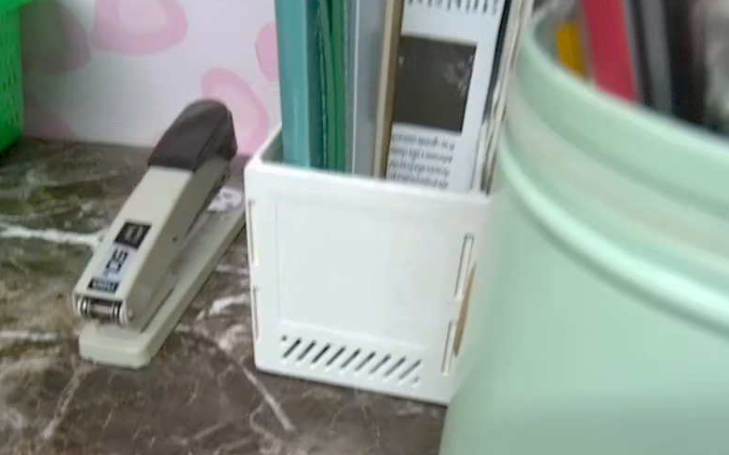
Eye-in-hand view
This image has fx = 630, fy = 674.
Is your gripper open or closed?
Can't tell, no gripper is visible
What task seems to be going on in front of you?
It isn't clear from this view, which just shows a stapler and some containers on a marbled surface.
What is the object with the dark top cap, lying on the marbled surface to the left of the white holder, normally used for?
Fastening sheets of paper together
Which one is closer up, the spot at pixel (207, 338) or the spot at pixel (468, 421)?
the spot at pixel (468, 421)
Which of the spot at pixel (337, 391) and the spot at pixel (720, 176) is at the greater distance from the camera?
the spot at pixel (337, 391)
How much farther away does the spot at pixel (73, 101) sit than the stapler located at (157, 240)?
215 mm
